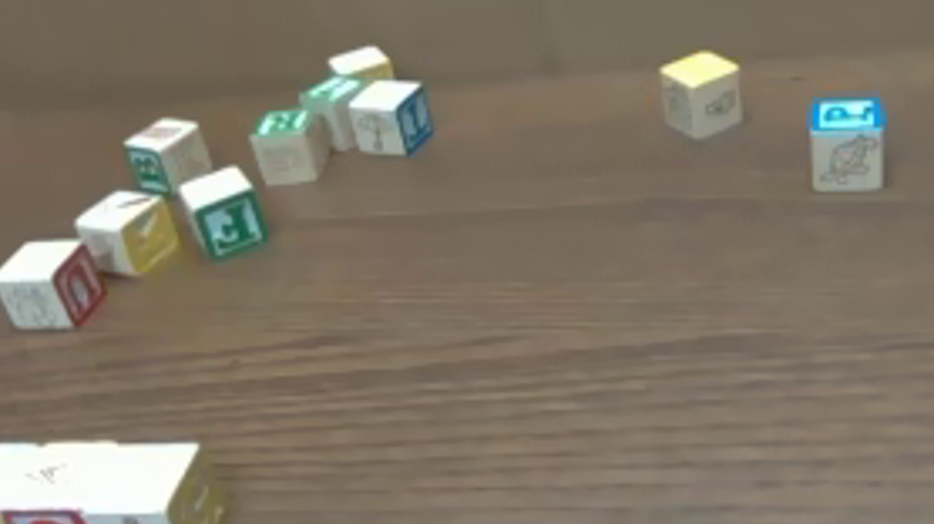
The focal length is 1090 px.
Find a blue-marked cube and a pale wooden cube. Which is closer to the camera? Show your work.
Blue-marked cube: at (848, 132), depth ~ 46.1 cm
Pale wooden cube: at (129, 233), depth ~ 50.7 cm
Depths: 46.1 < 50.7
Closer: blue-marked cube
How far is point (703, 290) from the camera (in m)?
0.433
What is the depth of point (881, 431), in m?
0.350
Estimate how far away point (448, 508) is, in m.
0.354
